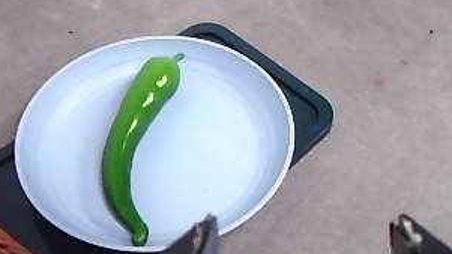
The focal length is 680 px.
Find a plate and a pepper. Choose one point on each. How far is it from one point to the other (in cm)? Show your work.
Plate: at (213, 154), depth ~ 53.1 cm
Pepper: at (153, 86), depth ~ 54.8 cm
Difference in the image plane ~ 7.3 cm
Depth difference = 54.8 - 53.1 = 1.7 cm
Straight-line distance = sqrt(difference in the image plane**2 + depth difference**2) = sqrt(7.3**2 + 1.7**2) = 7.5 cm
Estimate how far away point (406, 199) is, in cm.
52.4
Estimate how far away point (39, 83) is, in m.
0.56
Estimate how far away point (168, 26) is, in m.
0.62
